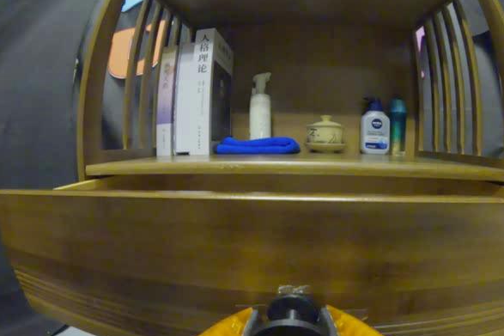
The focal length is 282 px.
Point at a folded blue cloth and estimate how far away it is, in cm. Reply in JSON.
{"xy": [257, 145], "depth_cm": 46.2}
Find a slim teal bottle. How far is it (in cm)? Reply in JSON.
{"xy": [398, 124], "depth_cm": 55.7}
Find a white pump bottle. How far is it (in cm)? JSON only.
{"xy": [260, 109], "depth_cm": 53.5}
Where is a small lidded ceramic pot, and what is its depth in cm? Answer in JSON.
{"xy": [326, 134], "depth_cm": 52.0}
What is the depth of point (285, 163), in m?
0.266
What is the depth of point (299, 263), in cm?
14.2
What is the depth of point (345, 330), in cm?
11.8
